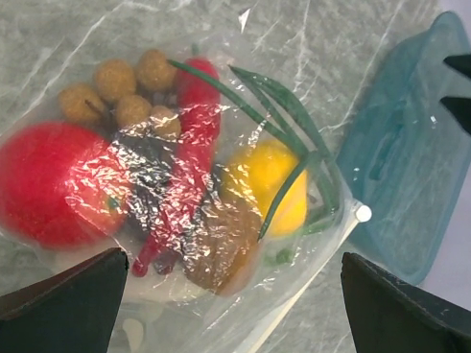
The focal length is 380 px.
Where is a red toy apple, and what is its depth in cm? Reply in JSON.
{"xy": [56, 181], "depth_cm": 20.5}
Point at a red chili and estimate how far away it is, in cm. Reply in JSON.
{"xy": [197, 97], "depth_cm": 24.4}
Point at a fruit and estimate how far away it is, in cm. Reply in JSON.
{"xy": [256, 172], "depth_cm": 26.5}
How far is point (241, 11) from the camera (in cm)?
36.3
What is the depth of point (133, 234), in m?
0.227
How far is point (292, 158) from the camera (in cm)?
28.0
